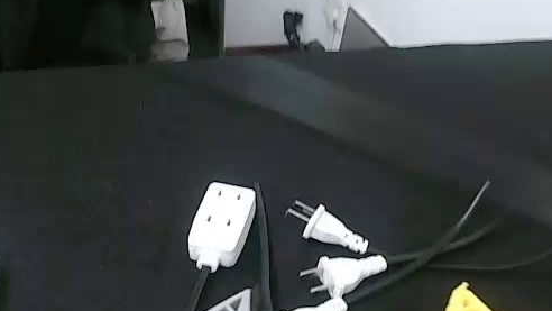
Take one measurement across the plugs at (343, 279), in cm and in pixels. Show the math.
True size ~ 2.1 cm
Edge pixels: (343, 257), (344, 294)
Size in pixels = sqrt((344 - 343)**2 + (294 - 257)**2) = 37 px
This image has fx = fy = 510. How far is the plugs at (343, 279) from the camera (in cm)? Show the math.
Depth = focal length * true size / size in pixels = 510 * 2.1 / 37 = 28.9 cm
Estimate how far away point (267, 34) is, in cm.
152.1
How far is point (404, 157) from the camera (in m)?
0.383
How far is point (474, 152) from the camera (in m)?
0.398
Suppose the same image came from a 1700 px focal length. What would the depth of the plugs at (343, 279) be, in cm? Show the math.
Depth = focal length * true size / size in pixels = 1700 * 2.1 / 37 = 96.5 cm
